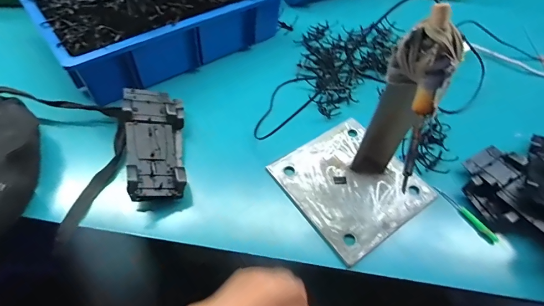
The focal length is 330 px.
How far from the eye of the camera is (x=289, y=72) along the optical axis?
2.261 feet

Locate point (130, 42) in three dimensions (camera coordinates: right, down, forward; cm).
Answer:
(-23.2, -18.0, 54.4)

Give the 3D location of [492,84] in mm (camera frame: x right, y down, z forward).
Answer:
(471, -146, 708)

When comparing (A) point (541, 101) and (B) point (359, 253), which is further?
(A) point (541, 101)

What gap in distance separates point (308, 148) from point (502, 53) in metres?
0.518

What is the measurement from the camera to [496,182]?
1.656ft

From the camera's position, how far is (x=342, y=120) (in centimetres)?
61.3

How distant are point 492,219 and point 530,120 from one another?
1.062 feet

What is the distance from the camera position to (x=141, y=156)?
490 mm

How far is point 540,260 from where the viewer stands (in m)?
0.480

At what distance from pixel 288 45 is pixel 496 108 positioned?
0.464 m

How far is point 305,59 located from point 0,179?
0.542 metres

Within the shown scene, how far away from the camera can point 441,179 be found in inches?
21.04

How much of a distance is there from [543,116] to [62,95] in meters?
1.191

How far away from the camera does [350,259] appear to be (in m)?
0.456

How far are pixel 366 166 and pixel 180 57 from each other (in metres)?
0.393

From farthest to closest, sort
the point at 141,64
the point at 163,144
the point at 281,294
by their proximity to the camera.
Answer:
the point at 141,64 → the point at 163,144 → the point at 281,294

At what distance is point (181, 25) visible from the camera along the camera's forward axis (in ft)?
1.891

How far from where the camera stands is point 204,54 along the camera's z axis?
0.653 metres

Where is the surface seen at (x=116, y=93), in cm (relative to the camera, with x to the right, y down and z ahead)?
(-27.7, -10.5, 58.9)

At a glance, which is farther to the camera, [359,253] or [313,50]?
[313,50]

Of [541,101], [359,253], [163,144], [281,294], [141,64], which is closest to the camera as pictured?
[281,294]

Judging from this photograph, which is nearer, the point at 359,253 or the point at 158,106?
the point at 359,253
